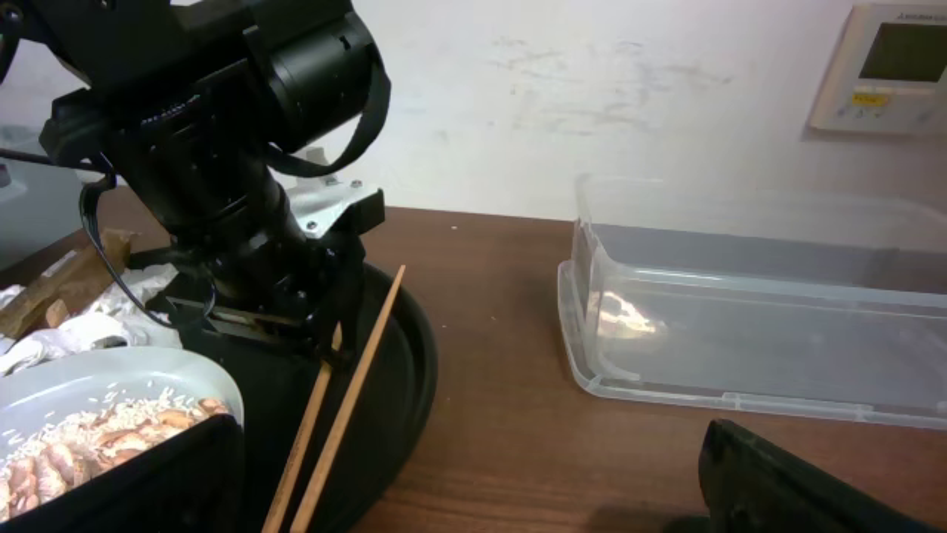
[request] Would light from a torch held at the food at (80, 446) have to travel right or left across the picture to reach the wooden chopstick at (320, 474)?
[reply] right
[request] On the horizontal interval spanning the centers of the wooden chopstick at (320, 474) and the food at (80, 446), which end, right or left, is the wooden chopstick at (320, 474) at?
[reply] right
